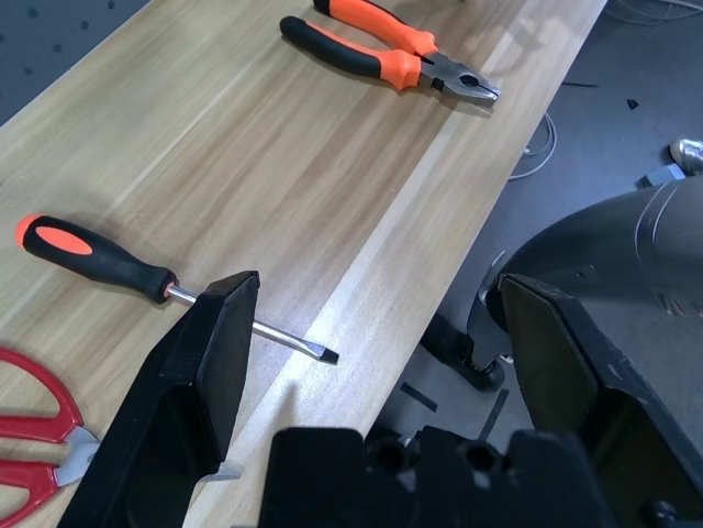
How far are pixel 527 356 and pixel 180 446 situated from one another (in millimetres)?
80

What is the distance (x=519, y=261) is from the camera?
1.508ft

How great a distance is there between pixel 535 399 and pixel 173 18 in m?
0.336

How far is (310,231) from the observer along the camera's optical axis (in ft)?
0.818

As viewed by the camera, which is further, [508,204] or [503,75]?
[508,204]

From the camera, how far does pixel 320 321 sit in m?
0.230

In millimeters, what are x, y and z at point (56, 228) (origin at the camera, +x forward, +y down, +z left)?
(220, -19, 149)

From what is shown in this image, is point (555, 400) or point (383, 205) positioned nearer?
point (555, 400)

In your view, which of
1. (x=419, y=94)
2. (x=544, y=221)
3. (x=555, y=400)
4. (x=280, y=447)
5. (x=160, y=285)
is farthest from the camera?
(x=544, y=221)

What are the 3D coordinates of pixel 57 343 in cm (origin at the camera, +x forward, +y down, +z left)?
(22.0, 4.0, 14.9)

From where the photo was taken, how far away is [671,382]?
2.734 feet

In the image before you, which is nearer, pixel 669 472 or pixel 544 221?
pixel 669 472

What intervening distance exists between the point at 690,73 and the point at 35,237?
1.459 m

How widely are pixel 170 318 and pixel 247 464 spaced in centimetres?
8.4

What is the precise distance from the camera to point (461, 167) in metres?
0.271

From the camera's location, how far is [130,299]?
0.757 feet

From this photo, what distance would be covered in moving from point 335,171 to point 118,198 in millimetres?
129

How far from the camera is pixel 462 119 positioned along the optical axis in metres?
0.285

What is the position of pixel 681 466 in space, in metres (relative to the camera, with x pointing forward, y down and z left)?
(0.064, 0.030, -0.049)

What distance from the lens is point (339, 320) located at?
23.1 cm

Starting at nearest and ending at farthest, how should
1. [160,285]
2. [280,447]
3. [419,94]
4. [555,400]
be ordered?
[280,447], [555,400], [160,285], [419,94]

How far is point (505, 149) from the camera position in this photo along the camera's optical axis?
0.278 meters

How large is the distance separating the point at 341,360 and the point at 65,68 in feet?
0.844
